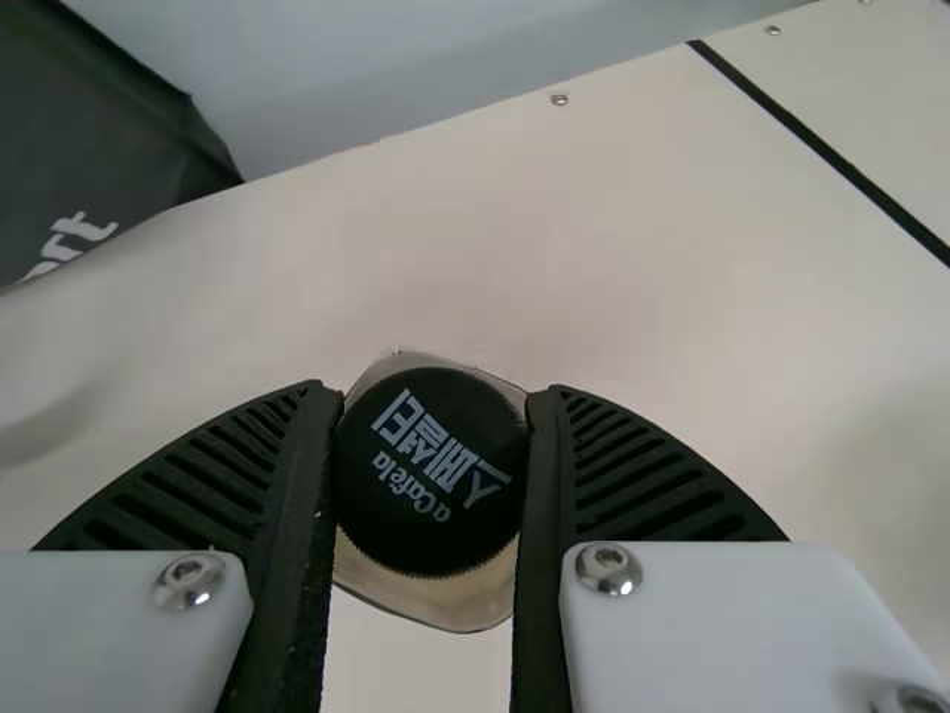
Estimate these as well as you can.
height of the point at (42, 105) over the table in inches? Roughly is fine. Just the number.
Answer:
5
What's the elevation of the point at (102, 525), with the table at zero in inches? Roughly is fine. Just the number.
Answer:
9
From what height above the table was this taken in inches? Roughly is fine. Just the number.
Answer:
12
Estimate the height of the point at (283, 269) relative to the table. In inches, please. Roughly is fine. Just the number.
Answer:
0
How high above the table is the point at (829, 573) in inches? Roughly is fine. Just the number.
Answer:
9
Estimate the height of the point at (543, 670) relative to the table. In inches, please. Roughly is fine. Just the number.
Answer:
9
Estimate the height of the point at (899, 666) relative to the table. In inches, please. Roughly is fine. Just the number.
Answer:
10
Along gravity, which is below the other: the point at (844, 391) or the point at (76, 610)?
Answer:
point at (844, 391)
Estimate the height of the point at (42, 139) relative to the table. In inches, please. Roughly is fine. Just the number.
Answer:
4
